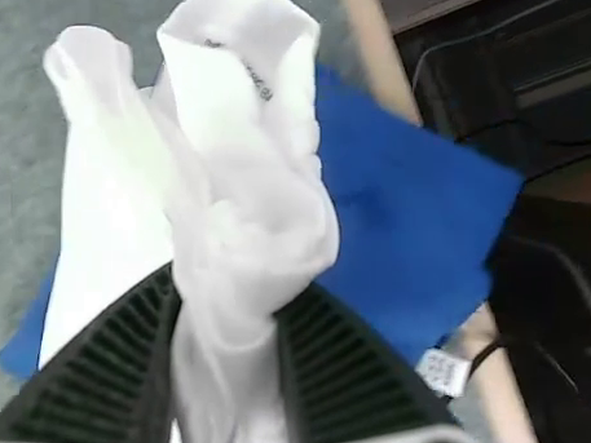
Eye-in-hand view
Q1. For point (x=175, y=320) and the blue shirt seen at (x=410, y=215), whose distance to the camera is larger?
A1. blue shirt seen at (x=410, y=215)

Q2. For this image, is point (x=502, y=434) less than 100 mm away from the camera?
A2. No

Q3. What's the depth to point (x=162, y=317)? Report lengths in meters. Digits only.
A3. 0.107

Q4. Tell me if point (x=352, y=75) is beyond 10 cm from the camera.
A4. Yes

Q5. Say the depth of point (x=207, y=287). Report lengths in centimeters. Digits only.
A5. 11.5

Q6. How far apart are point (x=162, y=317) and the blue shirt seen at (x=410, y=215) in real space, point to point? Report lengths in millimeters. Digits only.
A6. 155

